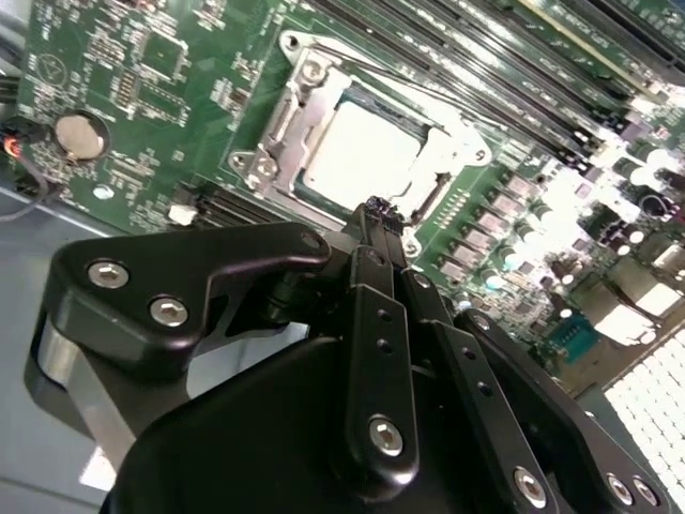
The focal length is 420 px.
### Range to the spot at (237, 38), in centimetres? Number only.
16.9

### How far does the camera sit from the spot at (100, 314), in centimetres? Number only.
6.5

### Find which of the spot at (515, 36) and the spot at (102, 195) lies farther from the camera.
spot at (102, 195)

### Guess how far the spot at (61, 130) is from the lens. (Unit: centimetres) Number only.
18.3

### Tell me how far into the scene the spot at (618, 338) sits, measured from the camera. (Unit: centimetres) Number only.
20.5

### Say the depth of the spot at (258, 57). (Unit: centimetres) Number only.
17.3

